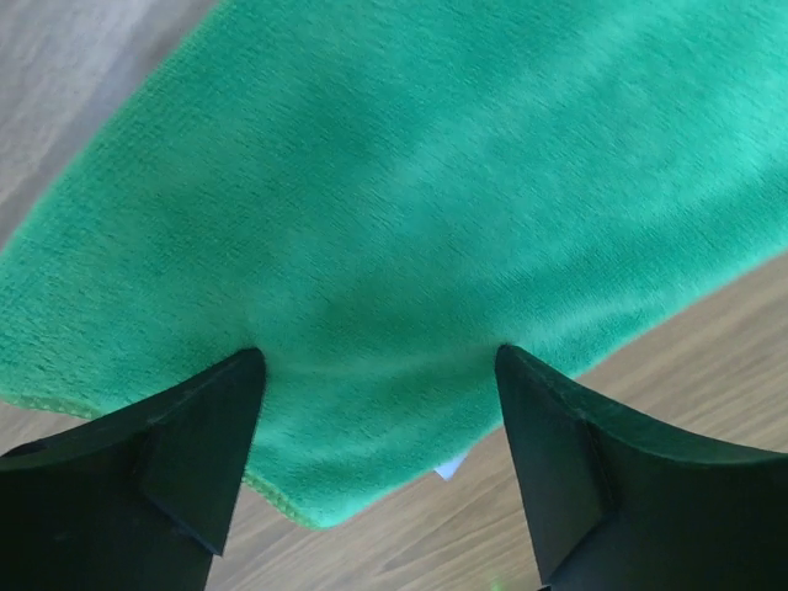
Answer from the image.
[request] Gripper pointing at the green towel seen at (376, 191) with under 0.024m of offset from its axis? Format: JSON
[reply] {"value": false}
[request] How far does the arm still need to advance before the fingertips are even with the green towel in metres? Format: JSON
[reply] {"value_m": 0.016}
